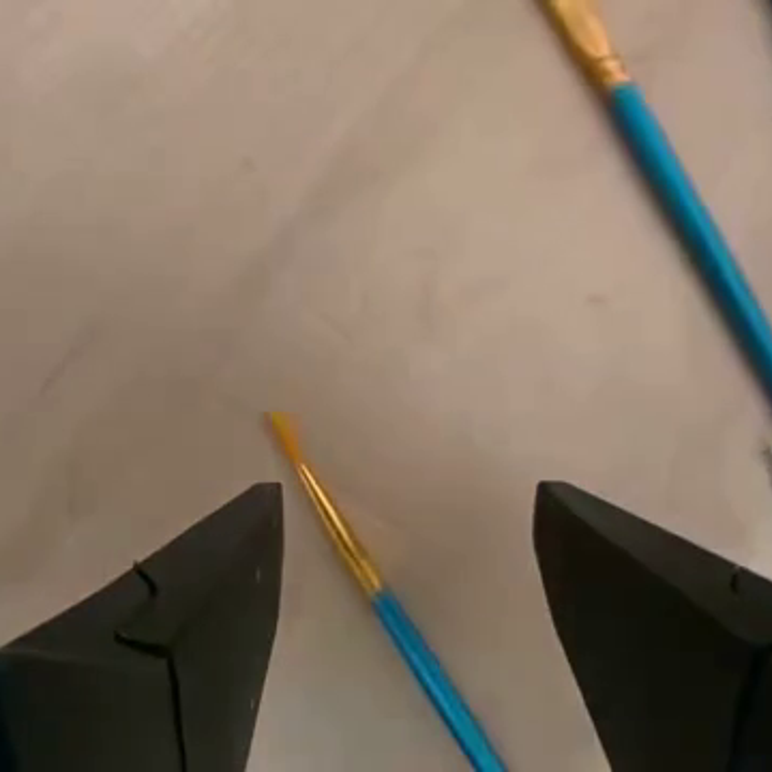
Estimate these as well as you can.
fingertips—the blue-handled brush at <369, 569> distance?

0.8 inches

